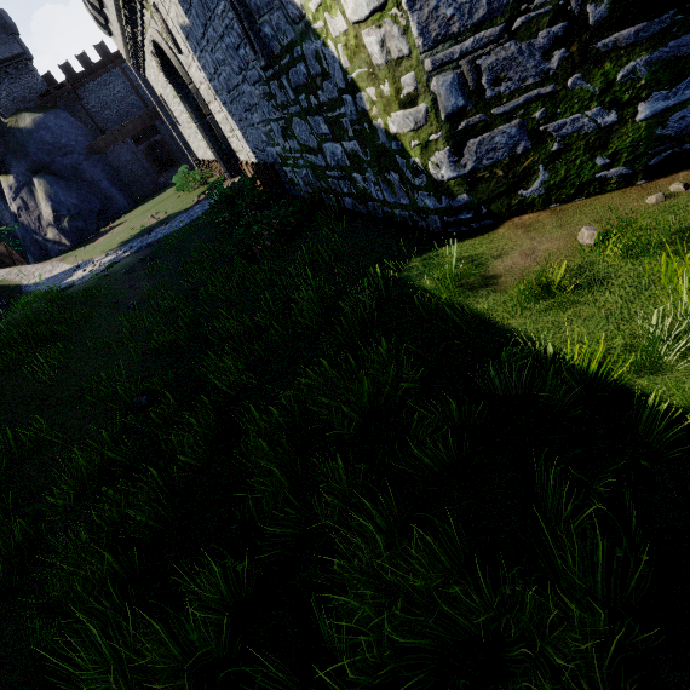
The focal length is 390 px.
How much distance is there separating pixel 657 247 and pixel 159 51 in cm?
2157

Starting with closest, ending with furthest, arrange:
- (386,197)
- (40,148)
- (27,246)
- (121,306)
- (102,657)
(102,657), (386,197), (121,306), (40,148), (27,246)

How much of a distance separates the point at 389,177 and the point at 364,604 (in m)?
6.50

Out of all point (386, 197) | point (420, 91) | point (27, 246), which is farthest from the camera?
point (27, 246)

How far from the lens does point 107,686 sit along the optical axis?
2.93 metres

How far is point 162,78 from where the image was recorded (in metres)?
22.1

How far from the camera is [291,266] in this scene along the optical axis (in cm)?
845

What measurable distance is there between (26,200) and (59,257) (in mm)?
9591

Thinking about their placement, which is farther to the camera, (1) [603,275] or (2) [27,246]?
(2) [27,246]

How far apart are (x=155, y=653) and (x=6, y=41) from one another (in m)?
50.4

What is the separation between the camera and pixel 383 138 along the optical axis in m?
6.39

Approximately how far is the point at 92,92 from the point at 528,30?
4894 cm

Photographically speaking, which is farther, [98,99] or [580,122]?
[98,99]

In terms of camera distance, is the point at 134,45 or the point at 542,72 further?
the point at 134,45

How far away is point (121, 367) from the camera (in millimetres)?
6884

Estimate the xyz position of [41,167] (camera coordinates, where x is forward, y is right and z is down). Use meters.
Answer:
(33.71, -26.79, -15.62)

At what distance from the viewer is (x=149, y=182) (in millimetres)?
37825

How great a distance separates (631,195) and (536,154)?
1.30m

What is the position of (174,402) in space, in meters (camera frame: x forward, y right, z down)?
(5.77, -2.58, 0.87)

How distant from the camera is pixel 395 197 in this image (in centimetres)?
726

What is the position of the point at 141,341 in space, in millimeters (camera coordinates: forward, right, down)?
(8400, -4498, -62)

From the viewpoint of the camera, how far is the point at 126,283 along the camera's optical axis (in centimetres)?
1251

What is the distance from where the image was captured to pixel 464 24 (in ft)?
15.2
